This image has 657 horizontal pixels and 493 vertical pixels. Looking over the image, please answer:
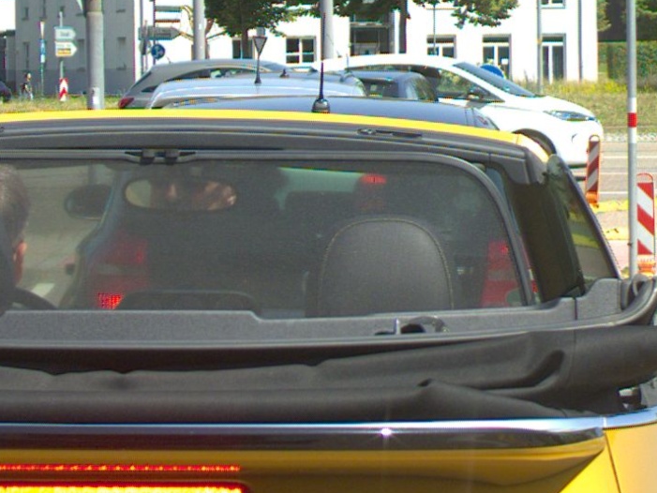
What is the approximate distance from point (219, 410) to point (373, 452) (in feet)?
0.58

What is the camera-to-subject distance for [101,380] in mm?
3771

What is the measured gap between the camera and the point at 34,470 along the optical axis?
3549 mm

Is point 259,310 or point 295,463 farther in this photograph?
point 259,310

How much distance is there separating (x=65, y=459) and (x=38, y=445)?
0.11ft

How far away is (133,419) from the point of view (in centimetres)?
366

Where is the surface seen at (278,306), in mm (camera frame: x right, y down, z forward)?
(-71, 85, 4633)

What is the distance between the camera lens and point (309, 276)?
182 inches

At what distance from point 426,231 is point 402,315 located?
4.9 inches

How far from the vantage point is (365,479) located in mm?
3562

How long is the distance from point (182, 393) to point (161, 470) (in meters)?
0.13

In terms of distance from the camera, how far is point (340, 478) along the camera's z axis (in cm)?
352

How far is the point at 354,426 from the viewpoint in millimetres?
3651

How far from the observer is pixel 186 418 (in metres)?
3.64

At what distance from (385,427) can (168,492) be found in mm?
401

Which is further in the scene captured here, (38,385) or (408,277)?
(408,277)

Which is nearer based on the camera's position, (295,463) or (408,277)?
(295,463)

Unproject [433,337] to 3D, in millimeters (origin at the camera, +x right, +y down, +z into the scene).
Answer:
(151, 130, 4600)

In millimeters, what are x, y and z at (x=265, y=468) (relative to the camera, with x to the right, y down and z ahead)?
(-70, 245, 3589)

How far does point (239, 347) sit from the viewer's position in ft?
15.1

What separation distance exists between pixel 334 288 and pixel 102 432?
935 mm
